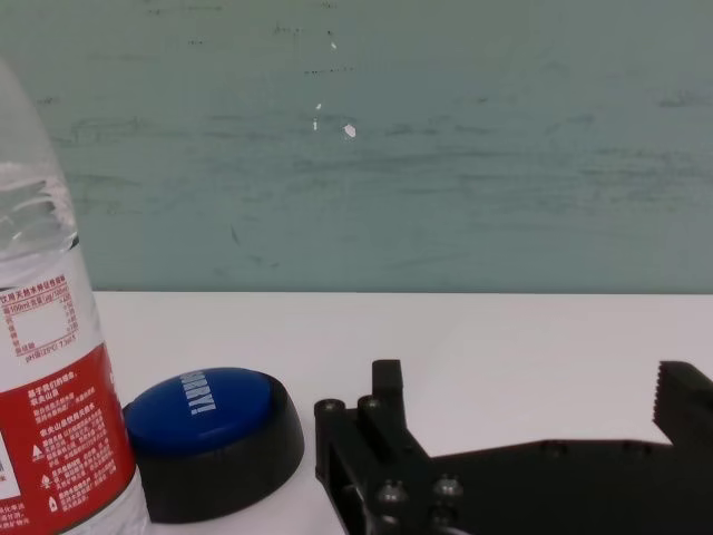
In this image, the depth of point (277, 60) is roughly 18.8 inches.
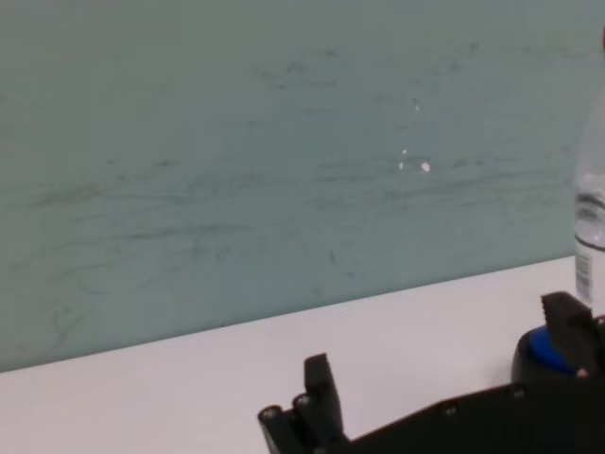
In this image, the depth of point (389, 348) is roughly 18.3 inches.
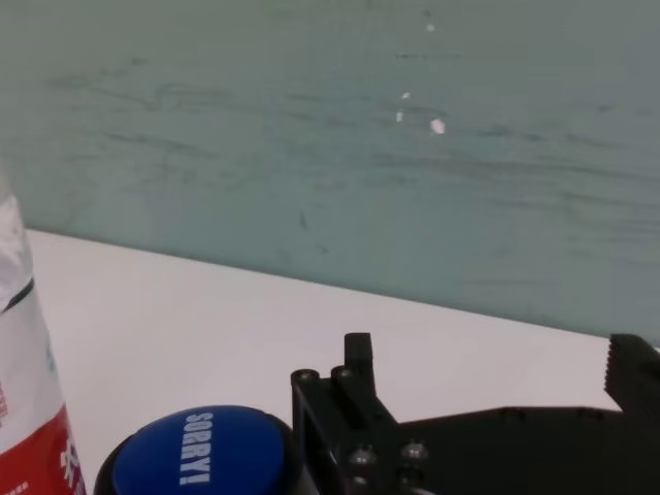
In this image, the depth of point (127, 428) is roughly 12.5 inches.
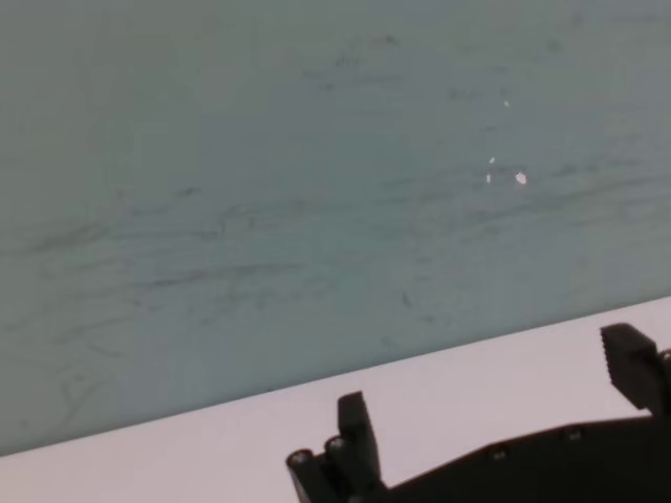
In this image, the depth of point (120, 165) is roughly 17.0 inches.
